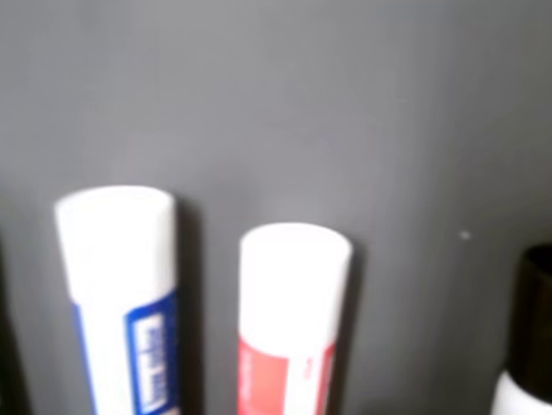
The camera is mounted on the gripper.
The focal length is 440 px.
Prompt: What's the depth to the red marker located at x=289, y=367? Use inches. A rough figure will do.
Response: 3 in

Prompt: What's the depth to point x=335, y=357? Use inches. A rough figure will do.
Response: 4 in

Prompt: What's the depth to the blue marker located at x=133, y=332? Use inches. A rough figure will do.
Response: 3 in

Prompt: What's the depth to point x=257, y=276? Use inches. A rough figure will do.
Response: 3 in

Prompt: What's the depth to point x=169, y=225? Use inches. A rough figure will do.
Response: 3 in

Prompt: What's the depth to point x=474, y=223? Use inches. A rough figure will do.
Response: 3 in

